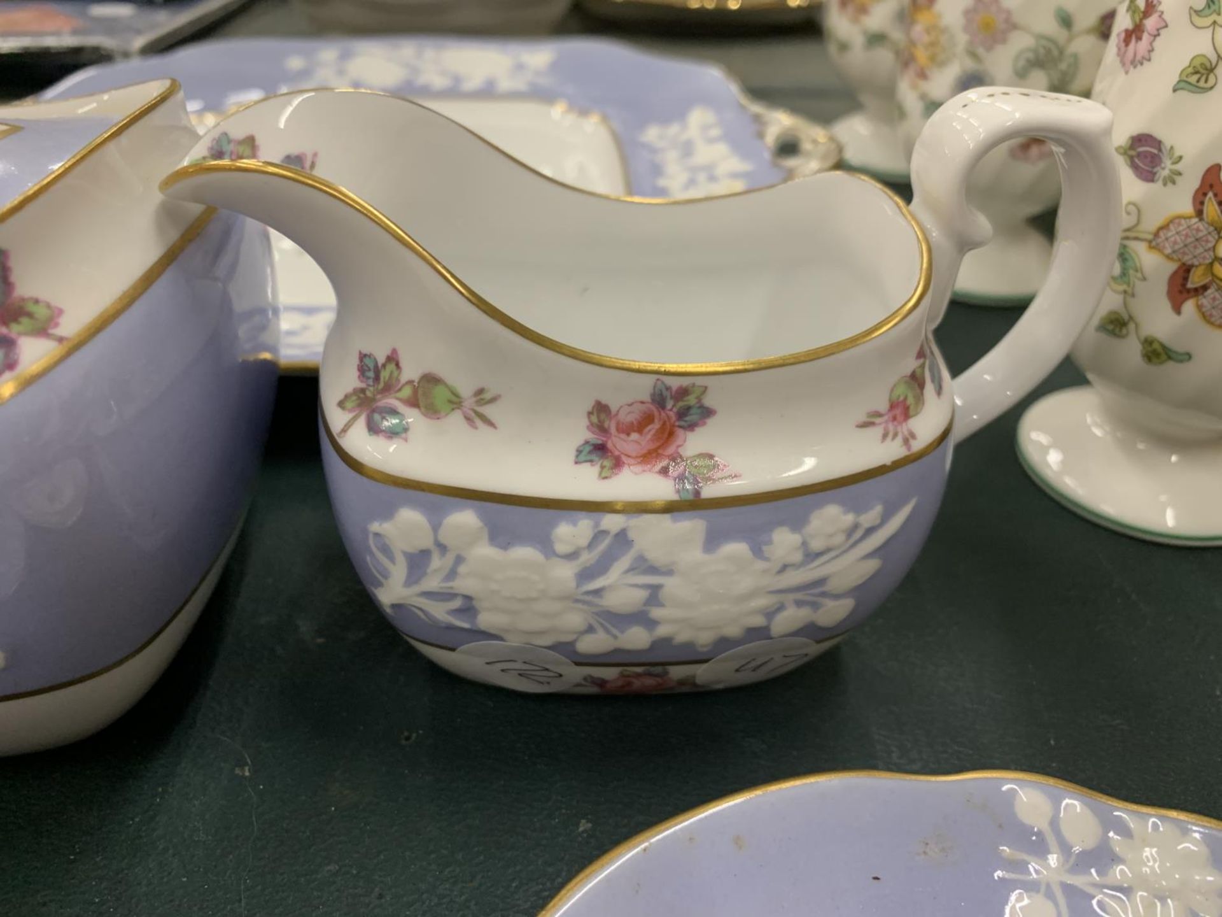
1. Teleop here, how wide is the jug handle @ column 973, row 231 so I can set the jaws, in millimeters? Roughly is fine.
Roughly 28 mm
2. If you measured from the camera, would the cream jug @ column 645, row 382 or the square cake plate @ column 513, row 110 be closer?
The cream jug
